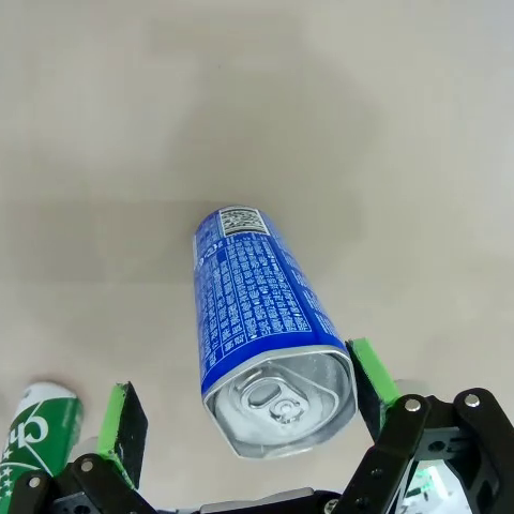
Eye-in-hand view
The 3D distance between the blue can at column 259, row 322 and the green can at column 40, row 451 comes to 18.2 cm.
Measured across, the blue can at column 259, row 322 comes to 5.0 cm.
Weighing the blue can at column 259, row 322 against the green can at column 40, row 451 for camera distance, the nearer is the blue can.
